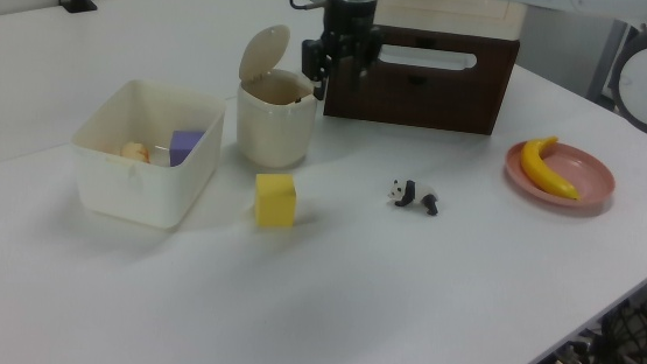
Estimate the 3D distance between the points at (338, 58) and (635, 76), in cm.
51.6
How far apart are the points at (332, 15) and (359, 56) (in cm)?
9.5
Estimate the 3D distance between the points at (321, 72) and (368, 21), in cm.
10.7
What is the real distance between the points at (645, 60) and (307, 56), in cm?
53.3
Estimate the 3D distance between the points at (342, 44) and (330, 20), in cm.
4.4
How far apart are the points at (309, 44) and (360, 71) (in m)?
0.120
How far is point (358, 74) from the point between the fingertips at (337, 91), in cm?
4.3
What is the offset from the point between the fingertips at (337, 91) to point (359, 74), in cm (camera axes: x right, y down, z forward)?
3.4, -2.7, -0.8
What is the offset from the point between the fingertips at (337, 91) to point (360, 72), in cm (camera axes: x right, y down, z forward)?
3.5, -2.8, -1.1
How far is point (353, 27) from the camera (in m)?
1.013
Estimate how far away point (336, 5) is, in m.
1.002
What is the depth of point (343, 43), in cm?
104.6
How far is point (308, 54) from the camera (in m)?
1.050
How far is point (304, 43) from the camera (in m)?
1.040
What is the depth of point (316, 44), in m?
1.028
